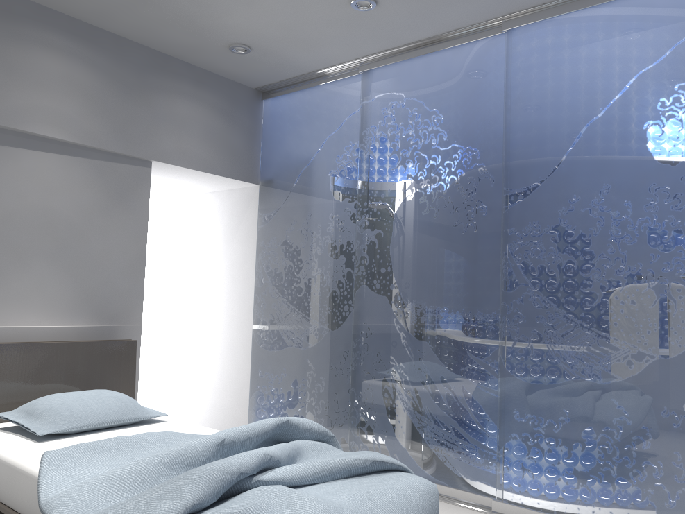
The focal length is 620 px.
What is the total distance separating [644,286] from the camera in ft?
9.54

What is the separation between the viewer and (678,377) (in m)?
2.78

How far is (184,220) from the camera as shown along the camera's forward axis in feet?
18.1

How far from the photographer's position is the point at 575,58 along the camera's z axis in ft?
10.5

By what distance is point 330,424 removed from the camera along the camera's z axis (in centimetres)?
417

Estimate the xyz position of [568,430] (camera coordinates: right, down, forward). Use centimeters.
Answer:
(113, 87, 309)

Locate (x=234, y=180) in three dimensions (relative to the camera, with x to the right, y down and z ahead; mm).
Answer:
(-824, -585, 4721)

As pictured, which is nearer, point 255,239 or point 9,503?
point 9,503

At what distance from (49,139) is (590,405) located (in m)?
3.33

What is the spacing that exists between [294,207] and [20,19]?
2063mm

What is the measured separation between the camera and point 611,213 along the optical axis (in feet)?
9.95

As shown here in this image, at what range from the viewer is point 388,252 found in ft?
12.9

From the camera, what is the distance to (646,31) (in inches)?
118

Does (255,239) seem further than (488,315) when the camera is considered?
Yes

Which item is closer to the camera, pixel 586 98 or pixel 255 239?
pixel 586 98

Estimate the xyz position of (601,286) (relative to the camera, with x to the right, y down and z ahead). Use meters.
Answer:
(1.28, 0.15, 3.04)

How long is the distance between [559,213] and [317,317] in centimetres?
184

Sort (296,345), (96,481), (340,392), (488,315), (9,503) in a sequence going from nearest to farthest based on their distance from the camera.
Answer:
(96,481), (9,503), (488,315), (340,392), (296,345)

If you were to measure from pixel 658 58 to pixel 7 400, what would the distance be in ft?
12.1

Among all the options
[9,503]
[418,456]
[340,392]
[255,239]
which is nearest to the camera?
[9,503]

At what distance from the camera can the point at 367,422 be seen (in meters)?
3.94

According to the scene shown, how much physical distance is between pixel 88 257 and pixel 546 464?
9.49 feet

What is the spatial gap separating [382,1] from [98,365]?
2.62 metres
